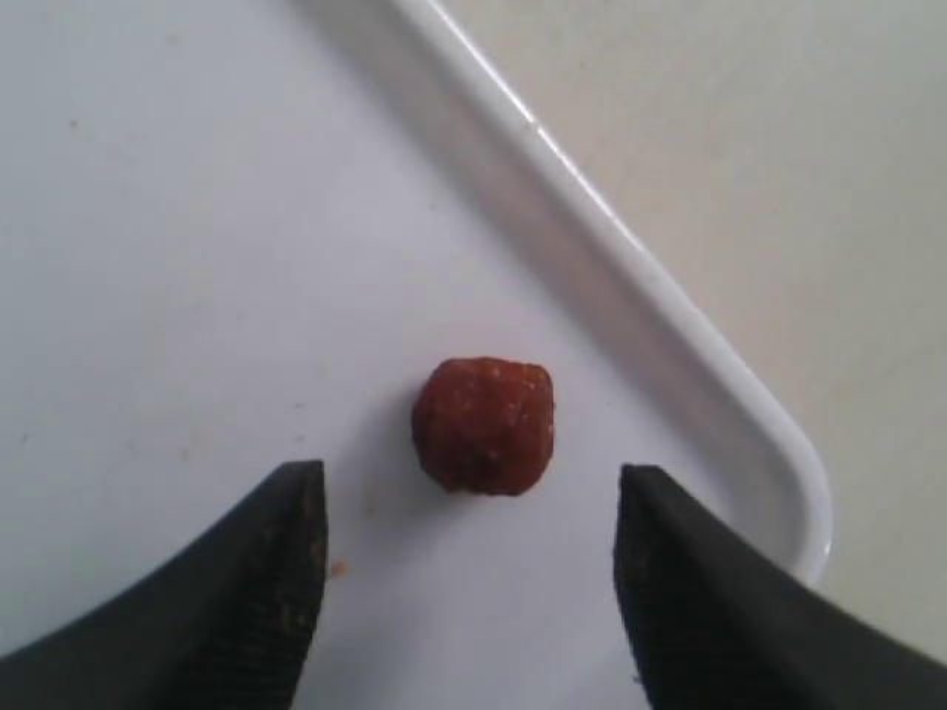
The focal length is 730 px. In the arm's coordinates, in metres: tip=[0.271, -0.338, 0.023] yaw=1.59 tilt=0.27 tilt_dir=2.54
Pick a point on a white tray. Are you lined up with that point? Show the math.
White tray: pixel (277, 206)
Where the gripper would land: (470, 489)
Offset right in the image ≈ -0.034 m
Offset up in the image ≈ 0.051 m
Image right, in the arm's axes = (cos(yaw), sin(yaw)) = (cos(1.59), sin(1.59)) = (-0.019, 1.000)
Image up, in the arm's axes = (-sin(yaw), cos(yaw)) = (-1.000, -0.019)
Move = offset right * image right + offset up * image up = -0.034 * (-0.019, 1.000) + 0.051 * (-1.000, -0.019) = (-0.050, -0.035) m
Goal = tip + move = (0.271, -0.338) + (-0.050, -0.035) = (0.221, -0.373) m
Distance to move = sqrt((-0.050)^2 + (-0.035)^2) = 0.061 m
Lined up (within 0.02 m)? 0.061 >= 0.02, so no
